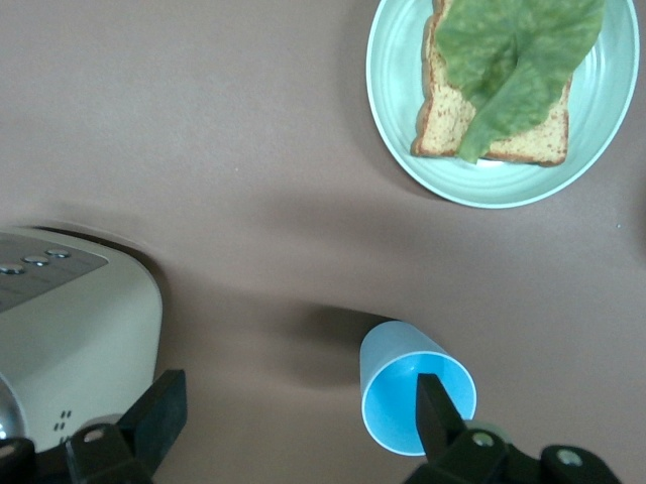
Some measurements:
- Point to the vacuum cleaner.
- I can't tell, because I don't see any vacuum cleaner.
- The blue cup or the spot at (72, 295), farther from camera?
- The blue cup.
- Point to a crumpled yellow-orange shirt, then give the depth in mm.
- I can't see the crumpled yellow-orange shirt here.
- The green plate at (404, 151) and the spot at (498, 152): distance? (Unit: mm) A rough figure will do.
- About 70 mm.
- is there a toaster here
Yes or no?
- Yes.
